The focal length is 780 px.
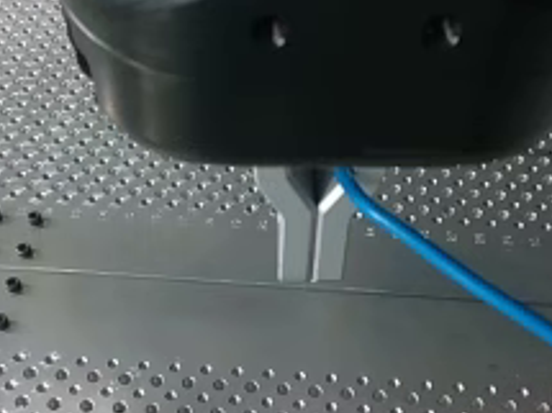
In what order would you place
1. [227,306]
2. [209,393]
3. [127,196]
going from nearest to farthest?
1. [209,393]
2. [227,306]
3. [127,196]

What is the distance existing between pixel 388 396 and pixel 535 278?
0.147 m

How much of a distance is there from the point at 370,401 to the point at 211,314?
11.9 cm

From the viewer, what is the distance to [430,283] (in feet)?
1.797

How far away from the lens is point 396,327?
523mm

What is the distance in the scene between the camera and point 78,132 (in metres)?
0.635

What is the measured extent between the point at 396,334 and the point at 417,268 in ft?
0.195

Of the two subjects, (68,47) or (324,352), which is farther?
(68,47)

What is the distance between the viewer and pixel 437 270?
556 millimetres

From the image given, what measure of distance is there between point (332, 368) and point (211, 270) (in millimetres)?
111

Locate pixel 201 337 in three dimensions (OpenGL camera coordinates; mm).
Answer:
(-49, -86, -510)

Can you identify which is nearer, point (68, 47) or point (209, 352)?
point (209, 352)

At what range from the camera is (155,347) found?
503 mm

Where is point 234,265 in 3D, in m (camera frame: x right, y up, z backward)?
(-0.029, -0.042, -0.551)

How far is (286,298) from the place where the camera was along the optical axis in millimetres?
534

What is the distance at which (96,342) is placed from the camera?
1.652ft

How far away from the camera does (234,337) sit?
0.512 metres

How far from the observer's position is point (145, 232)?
1.861 feet

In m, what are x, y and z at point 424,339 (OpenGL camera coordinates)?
(0.098, -0.088, -0.517)

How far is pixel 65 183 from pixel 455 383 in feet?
1.053

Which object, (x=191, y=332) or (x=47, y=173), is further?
(x=47, y=173)

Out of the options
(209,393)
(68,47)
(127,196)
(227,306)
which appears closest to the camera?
(209,393)

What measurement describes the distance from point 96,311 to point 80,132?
0.179m
